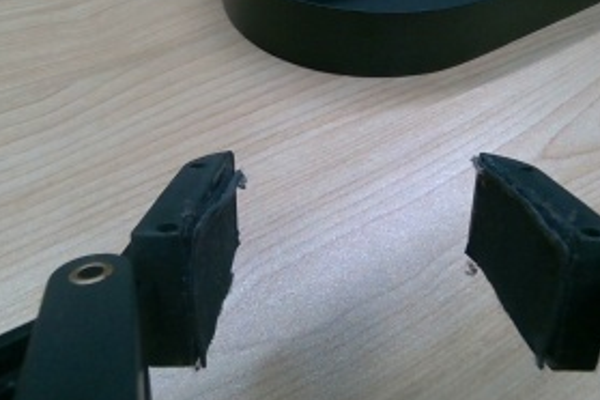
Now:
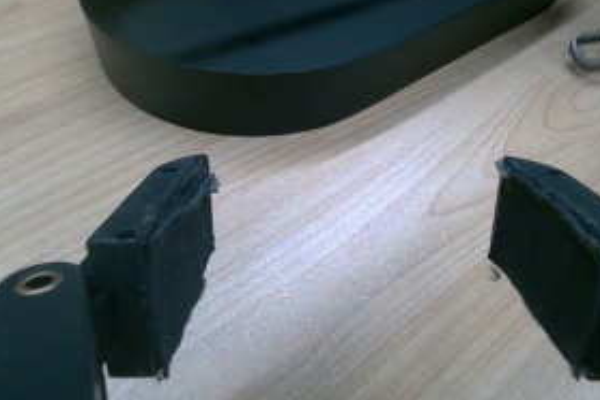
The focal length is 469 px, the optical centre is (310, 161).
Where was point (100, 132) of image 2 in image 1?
[225, 67]
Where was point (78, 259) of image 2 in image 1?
hidden
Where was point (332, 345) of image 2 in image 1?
[441, 264]
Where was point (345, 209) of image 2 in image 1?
[455, 147]
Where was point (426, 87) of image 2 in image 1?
[542, 39]
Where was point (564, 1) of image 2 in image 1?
out of view
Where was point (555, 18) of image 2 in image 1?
out of view
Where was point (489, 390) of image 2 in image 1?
hidden
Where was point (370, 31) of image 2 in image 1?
out of view
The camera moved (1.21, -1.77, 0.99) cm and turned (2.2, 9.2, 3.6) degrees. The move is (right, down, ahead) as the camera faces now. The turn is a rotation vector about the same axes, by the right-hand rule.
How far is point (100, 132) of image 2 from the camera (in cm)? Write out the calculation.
Match in image 1: (225, 67)
Lens distortion: small
Without the rotation = (225, 67) rotated by (-2.2, -9.2, -3.6) degrees = (140, 90)
Parallax in y = 90 − 132 = -42 px
Pixels from centre = 90 − 161 = -71 px
Depth = (focal length × move down − pixels from centre × move ahead) ÷ parallax = (469 × (-1.77) − (-71) × 0.99) ÷ (-42) = (-830.13 − (-70.29)) ÷ (-42) = -759.84 ÷ (-42) = 18.1 cm
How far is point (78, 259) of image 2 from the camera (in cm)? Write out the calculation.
Match in image 1: hidden, so can't triangulate
Depth by eye ≈ 14.4 cm
